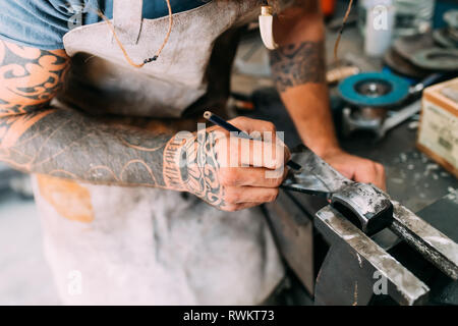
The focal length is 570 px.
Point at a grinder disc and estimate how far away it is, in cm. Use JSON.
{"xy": [374, 90], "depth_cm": 95.1}
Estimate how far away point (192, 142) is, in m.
0.775
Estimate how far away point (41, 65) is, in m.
0.769
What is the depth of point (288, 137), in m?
0.944
